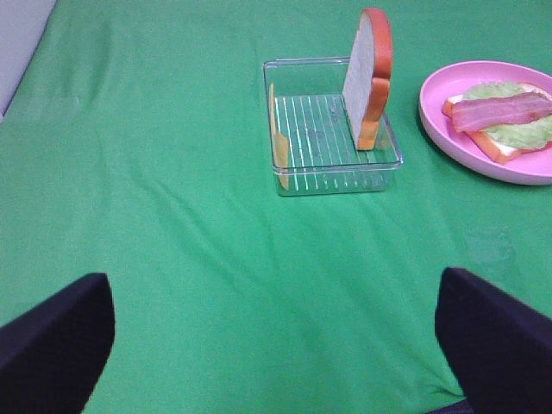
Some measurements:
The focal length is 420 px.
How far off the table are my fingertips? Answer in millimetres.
246
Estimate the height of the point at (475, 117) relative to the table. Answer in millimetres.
37
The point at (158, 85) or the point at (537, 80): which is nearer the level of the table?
point at (158, 85)
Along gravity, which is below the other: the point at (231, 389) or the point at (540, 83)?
point at (231, 389)
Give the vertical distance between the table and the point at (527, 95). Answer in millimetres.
35
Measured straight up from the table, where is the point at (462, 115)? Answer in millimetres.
35
